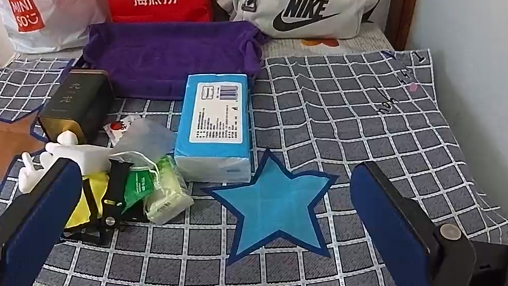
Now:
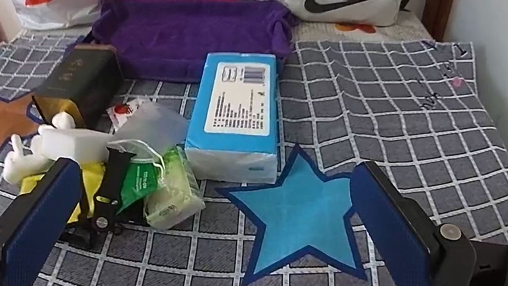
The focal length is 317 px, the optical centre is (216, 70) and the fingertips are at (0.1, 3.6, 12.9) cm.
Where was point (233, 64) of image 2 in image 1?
[210, 83]
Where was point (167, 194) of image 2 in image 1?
[162, 194]
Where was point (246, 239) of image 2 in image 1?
[228, 228]
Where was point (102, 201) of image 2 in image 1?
[109, 204]
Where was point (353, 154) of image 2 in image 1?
[314, 155]
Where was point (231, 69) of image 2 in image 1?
[209, 88]
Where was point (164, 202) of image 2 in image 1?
[160, 201]
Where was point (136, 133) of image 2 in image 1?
[132, 146]
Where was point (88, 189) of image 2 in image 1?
[95, 194]
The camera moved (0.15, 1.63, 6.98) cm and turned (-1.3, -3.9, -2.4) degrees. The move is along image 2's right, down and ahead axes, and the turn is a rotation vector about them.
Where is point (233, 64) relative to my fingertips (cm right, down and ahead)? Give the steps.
Same point in image 1: (210, 83)
Lens distortion: small
Without the rotation = (210, 83) rotated by (1.3, 3.9, 2.4) degrees = (231, 76)
Disparity in y = 76 - 64 = 12 px
Pixels from centre = 76 - 70 = 6 px
Depth = (focal length × move down - pixels from centre × move ahead) / disparity = (317 × 1.63 - 6 × 6.98) / 12 = (516.71 - 41.88) / 12 = 474.83 / 12 = 39.6 cm
Right of the camera ≈ 2.1 cm
Down from the camera ≈ -0.9 cm
From the fingertips = (right, down, depth) - fingertips = (2.1, -0.9, 39.6) - (0.1, 3.6, 12.9) = (2.0, -4.5, 26.7) cm
Between the fingers? no
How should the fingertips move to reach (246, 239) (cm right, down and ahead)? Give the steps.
Same point in image 1: (228, 228)
Lens distortion: too large to triangulate
Depth ≈ 26.5 cm
Right of the camera ≈ 2.8 cm
Down from the camera ≈ 15.7 cm
From the fingertips = (right, down, depth) - fingertips = (2.8, 15.7, 26.5) - (0.1, 3.6, 12.9) = (2.7, 12.1, 13.6) cm
Between the fingers? no
